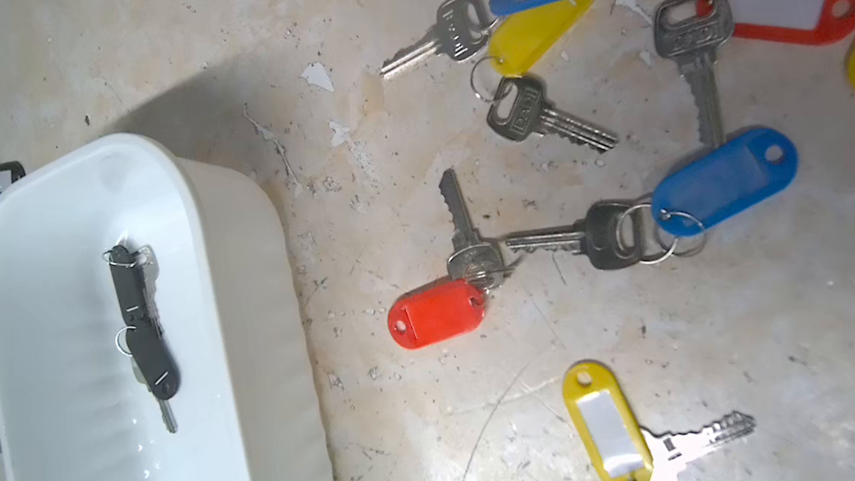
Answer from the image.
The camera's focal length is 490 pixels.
Give the depth of the red-tagged key seen at x=432, y=314 relative to the camera. Reply in plain English. -> It's roughly 8.7in from the lens.
Give your best guess for how wide the red-tagged key seen at x=432, y=314 is. Reply in plain English. -> The red-tagged key seen at x=432, y=314: about 0.9in.
